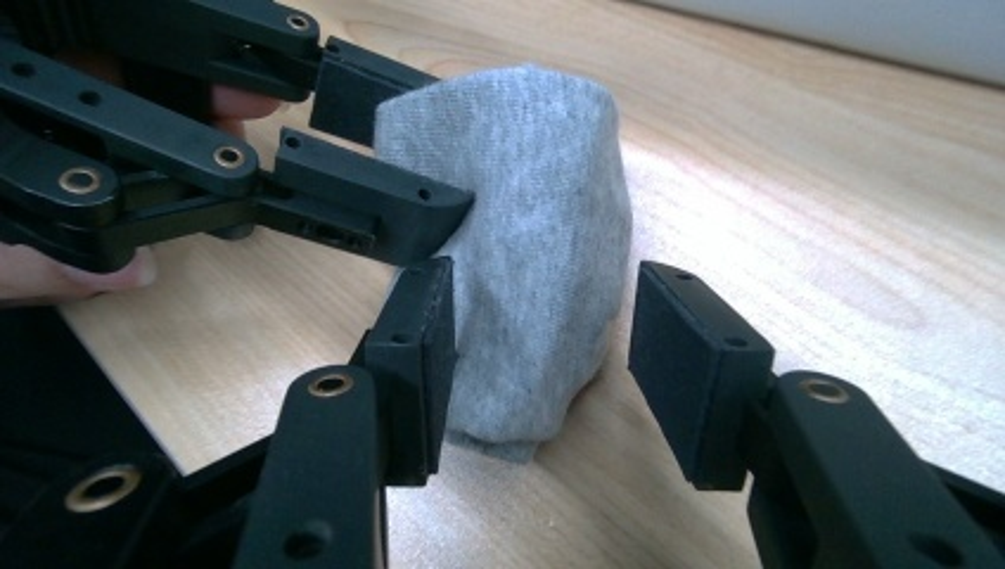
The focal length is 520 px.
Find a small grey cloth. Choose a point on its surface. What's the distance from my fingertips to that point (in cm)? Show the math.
Where the fingertips would meet: pixel (542, 314), depth ≈ 11.2 cm
Small grey cloth: pixel (503, 131), depth ≈ 10.3 cm
Forward = object depth − fingertip depth = 10.3 − 11.2 = -0.9 cm
Right of the fingertips ≈ -0.8 cm
Down from the fingertips ≈ -3.7 cm
Distance = √(forward² + right² + down²) = √((-0.9)² + (-0.8)² + (-3.7)²) = 3.9 cm
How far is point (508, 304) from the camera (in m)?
0.10
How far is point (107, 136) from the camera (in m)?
0.09
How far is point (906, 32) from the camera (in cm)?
12.6
